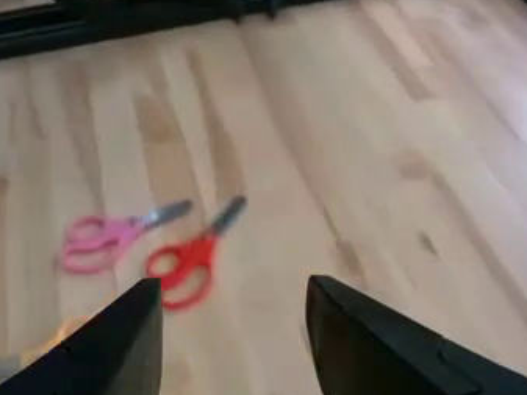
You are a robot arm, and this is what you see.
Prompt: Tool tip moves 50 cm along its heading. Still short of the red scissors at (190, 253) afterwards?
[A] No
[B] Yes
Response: A

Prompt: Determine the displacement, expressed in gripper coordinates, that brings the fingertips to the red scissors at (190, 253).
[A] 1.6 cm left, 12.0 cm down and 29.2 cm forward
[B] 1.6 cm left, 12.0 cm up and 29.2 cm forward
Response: A

